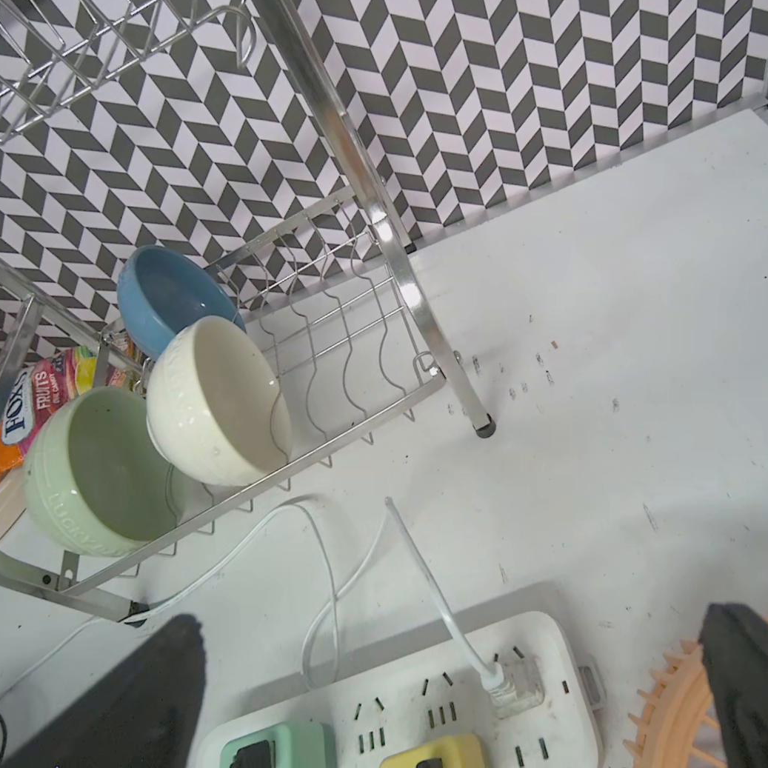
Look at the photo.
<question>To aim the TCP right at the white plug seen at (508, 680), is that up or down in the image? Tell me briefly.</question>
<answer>Should be down.</answer>
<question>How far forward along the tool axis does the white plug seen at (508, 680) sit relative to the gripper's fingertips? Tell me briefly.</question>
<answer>That'd be 0.096 m.</answer>
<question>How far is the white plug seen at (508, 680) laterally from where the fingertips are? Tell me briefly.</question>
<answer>My estimate is 0.051 m right.</answer>
